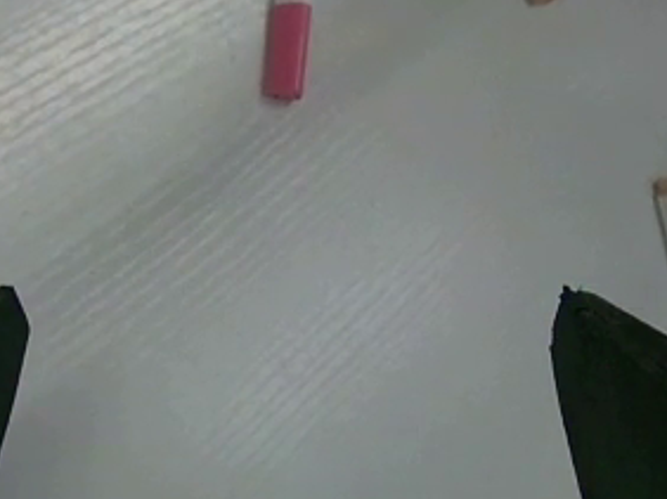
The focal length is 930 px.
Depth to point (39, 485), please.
approx. 0.257m
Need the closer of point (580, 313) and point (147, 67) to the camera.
point (580, 313)
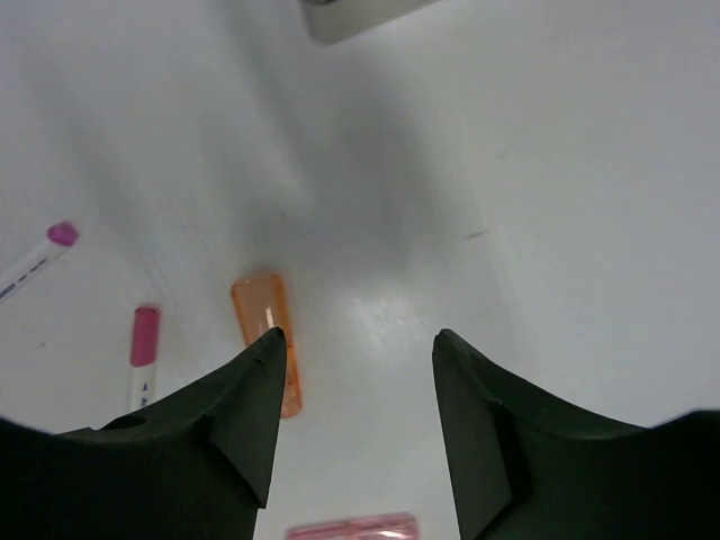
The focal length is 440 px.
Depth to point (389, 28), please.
approx. 0.215m
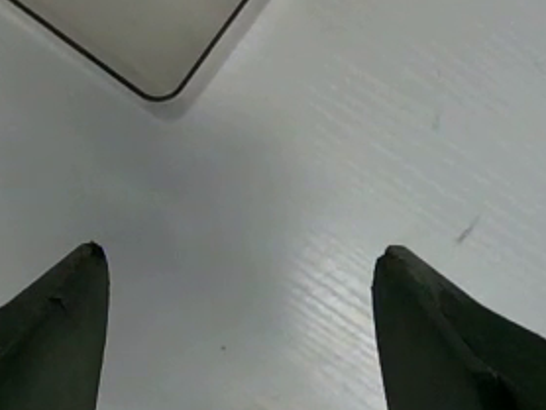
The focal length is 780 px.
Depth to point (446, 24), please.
approx. 0.309m
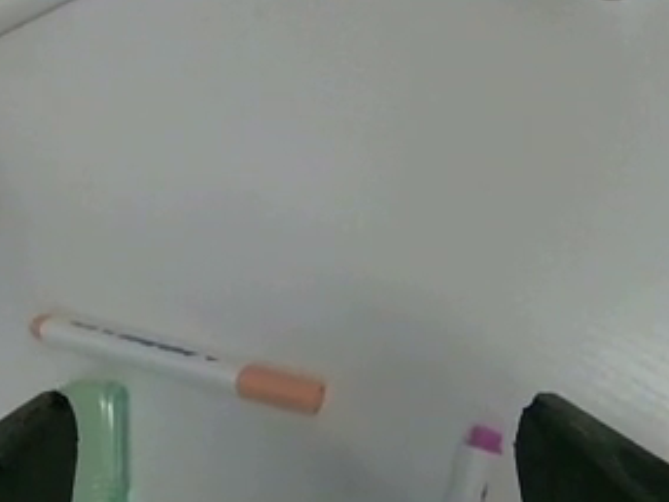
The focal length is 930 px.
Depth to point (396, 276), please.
approx. 0.331m
